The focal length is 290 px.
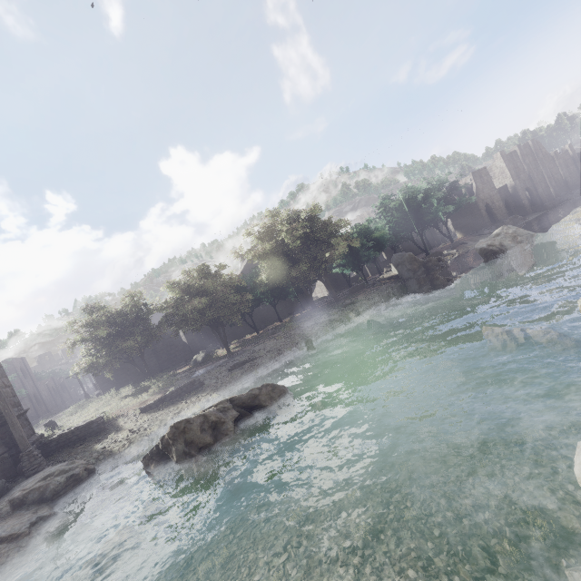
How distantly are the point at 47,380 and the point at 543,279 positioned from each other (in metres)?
90.0

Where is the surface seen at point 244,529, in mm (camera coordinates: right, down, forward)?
(-1155, 6028, 7320)

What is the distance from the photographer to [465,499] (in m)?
5.98

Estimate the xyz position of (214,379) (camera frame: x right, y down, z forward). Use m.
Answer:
(-5.26, 6.20, 20.16)

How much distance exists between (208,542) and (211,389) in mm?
11597

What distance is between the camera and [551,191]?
56500mm

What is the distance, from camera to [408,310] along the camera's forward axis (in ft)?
75.2

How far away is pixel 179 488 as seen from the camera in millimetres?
10570

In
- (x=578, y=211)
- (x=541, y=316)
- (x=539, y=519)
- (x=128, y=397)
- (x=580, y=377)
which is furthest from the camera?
(x=578, y=211)

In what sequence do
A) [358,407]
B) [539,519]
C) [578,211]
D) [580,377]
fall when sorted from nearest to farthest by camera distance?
[539,519], [580,377], [358,407], [578,211]

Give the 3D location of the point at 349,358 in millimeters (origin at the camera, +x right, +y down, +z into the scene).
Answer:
(3566, 4056, 17422)

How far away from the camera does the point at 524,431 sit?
7062mm

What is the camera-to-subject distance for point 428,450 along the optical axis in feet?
25.3

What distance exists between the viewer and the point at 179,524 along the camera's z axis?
29.5ft

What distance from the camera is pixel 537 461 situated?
621cm

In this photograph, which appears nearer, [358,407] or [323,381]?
[358,407]

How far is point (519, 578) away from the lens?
457 cm

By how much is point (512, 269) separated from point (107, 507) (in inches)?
1150

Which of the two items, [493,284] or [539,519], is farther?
[493,284]

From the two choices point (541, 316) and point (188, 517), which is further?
point (541, 316)

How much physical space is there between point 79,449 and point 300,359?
13259 mm

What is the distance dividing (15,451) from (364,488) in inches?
704

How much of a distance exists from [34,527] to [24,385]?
213 feet
